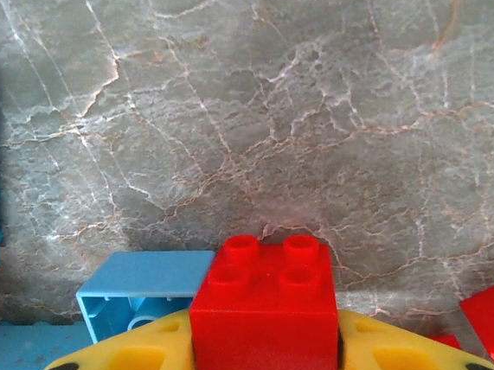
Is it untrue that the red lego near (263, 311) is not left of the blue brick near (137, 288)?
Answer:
No.
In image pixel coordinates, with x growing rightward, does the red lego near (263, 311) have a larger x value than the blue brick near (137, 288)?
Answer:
Yes.
